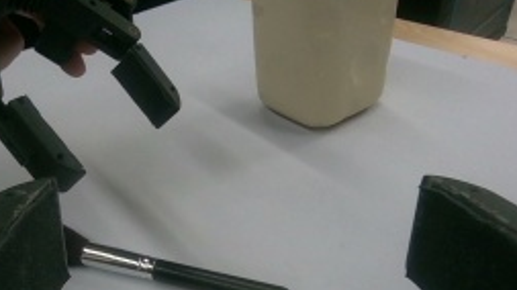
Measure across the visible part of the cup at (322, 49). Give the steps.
True span ≈ 9.5 cm
Edge pixels: (256, 49), (389, 49)
Span in the image = 389 − 256 = 133 px
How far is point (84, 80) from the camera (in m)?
0.470
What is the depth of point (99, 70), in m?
0.484
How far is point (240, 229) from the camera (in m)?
0.267
